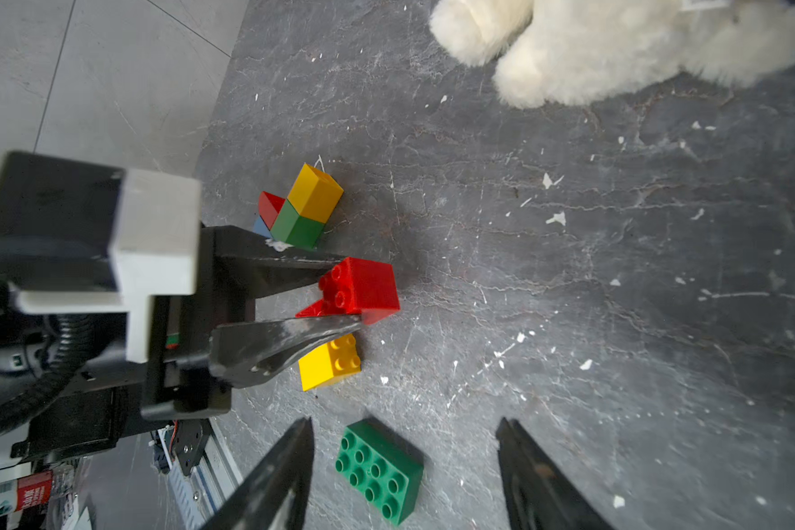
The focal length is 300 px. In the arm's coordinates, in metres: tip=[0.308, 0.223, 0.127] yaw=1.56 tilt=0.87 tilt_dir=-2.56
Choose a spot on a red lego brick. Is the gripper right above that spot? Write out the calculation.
Red lego brick: pixel (358, 286)
Where the gripper would land: (512, 386)
Error right in the image ≈ -0.074 m
Error up in the image ≈ 0.054 m
Image right, in the arm's axes = (cos(yaw), sin(yaw)) = (cos(1.56), sin(1.56)) = (0.011, 1.000)
Image up, in the arm's axes = (-sin(yaw), cos(yaw)) = (-1.000, 0.011)
Move = error right × image right + error up × image up = -0.074 × (0.011, 1.000) + 0.054 × (-1.000, 0.011) = (-0.055, -0.073) m
Goal = tip + move = (0.308, 0.223) + (-0.055, -0.073) = (0.253, 0.150) m
Length of the move = √((-0.055)² + (-0.073)²) = 0.091 m
Lined up (within 0.02 m)? 0.091 ≥ 0.02, so no
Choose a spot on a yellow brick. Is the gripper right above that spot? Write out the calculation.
Yellow brick: pixel (315, 192)
Where the gripper would land: (512, 386)
Error right in the image ≈ -0.162 m
Error up in the image ≈ 0.147 m
Image right, in the arm's axes = (cos(yaw), sin(yaw)) = (cos(1.56), sin(1.56)) = (0.011, 1.000)
Image up, in the arm's axes = (-sin(yaw), cos(yaw)) = (-1.000, 0.011)
Move = error right × image right + error up × image up = -0.162 × (0.011, 1.000) + 0.147 × (-1.000, 0.011) = (-0.149, -0.160) m
Goal = tip + move = (0.308, 0.223) + (-0.149, -0.160) = (0.159, 0.063) m
Length of the move = √((-0.149)² + (-0.160)²) = 0.219 m
Lined up (within 0.02 m)? 0.219 ≥ 0.02, so no
